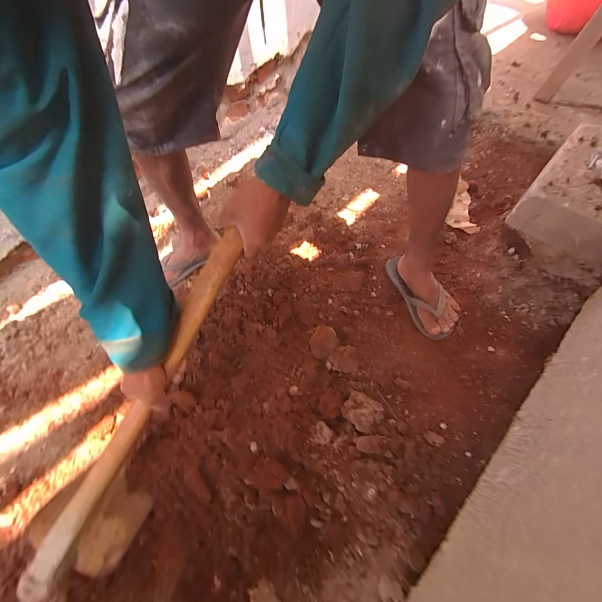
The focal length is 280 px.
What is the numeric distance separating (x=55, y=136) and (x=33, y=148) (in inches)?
0.74

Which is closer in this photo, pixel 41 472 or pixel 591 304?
pixel 591 304

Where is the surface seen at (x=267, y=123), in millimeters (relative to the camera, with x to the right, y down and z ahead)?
(-139, -723, 1140)

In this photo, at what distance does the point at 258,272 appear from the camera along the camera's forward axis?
0.774 m

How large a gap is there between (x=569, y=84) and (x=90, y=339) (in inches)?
76.96

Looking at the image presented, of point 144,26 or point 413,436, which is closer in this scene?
point 144,26

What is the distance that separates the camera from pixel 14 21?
15.5 cm

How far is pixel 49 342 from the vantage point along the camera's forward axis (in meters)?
0.738

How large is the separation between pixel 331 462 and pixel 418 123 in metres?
0.607

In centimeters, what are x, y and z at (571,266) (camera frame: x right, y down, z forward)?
(60.0, -7.6, 61.9)

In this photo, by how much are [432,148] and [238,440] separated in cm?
62.5

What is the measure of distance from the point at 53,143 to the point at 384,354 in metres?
0.661

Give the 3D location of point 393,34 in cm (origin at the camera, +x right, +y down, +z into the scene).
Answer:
(7.4, -21.4, 22.4)

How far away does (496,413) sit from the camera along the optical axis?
0.572m

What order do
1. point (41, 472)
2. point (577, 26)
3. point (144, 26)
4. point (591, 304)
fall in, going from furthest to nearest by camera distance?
point (577, 26)
point (41, 472)
point (591, 304)
point (144, 26)

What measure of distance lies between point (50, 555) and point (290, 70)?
1.526 metres

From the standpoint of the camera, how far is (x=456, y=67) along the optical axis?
1.138ft

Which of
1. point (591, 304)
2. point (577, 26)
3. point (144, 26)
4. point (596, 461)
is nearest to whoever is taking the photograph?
point (596, 461)

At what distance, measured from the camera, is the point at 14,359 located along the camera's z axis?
2.394 feet

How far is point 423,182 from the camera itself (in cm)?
51.7

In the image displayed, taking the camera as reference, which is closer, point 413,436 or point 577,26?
point 413,436

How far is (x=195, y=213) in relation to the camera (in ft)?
2.285

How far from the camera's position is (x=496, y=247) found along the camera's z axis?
0.769 meters
